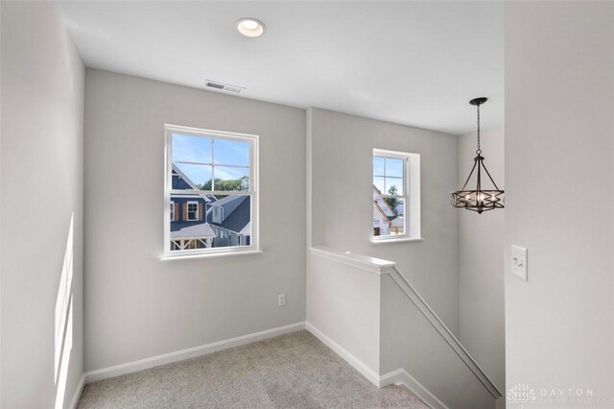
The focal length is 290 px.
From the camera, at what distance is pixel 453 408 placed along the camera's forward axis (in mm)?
2609

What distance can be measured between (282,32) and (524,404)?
220 centimetres

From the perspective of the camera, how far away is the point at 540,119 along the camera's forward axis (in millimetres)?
1026

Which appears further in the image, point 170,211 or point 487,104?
point 487,104

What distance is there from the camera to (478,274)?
4.16 m

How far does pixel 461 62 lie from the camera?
2244 mm

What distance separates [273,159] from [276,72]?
34.8 inches

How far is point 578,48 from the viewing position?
0.88 m

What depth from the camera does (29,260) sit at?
1255mm

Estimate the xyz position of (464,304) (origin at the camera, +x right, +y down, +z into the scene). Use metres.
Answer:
(2.34, 1.48, 4.36)

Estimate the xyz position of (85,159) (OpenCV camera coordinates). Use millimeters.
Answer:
(-1693, -342, 2252)

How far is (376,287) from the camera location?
2.20 m

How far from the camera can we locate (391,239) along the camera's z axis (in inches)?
154

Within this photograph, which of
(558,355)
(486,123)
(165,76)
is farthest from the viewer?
(486,123)

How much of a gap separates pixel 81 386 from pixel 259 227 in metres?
1.78

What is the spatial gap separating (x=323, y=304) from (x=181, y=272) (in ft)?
4.44

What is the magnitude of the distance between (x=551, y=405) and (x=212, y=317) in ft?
7.96

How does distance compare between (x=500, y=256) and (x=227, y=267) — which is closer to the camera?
(x=227, y=267)

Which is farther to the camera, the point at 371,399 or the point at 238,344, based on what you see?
the point at 238,344

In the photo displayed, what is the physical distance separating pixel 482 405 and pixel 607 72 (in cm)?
331

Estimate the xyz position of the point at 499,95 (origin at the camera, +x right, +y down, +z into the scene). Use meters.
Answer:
(1.88, -1.06, 2.87)

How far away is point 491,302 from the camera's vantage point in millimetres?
3979

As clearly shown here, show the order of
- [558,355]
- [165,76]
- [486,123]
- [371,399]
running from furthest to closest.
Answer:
[486,123]
[165,76]
[371,399]
[558,355]
